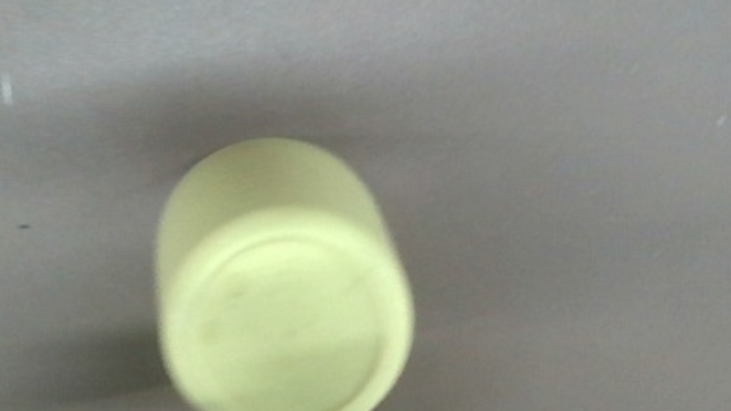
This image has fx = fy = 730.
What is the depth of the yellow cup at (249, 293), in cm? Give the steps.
True span ≈ 5.7 cm
Edge pixels: (157, 303), (408, 278)
Apparent span = √((408 - 157)² + (303 - 278)²) = 252 px
Distance = focal length × true span / apparent span = 730 × 5.7 / 252 = 16.5 cm
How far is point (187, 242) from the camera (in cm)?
17.2
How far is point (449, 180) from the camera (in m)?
0.24
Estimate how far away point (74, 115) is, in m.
0.23
